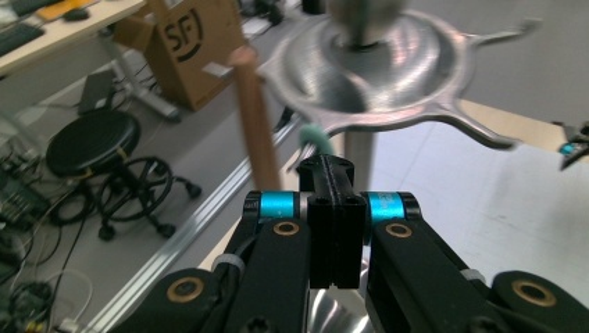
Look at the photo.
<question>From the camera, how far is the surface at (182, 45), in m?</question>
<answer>1.5 m</answer>
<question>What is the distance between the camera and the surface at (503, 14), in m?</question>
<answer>2.0 m</answer>
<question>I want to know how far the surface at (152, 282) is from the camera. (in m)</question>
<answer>1.1 m</answer>
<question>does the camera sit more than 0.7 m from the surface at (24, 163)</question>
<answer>yes</answer>
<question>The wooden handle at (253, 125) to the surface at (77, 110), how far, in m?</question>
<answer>2.0 m</answer>
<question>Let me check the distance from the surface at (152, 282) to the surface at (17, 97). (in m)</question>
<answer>1.1 m</answer>
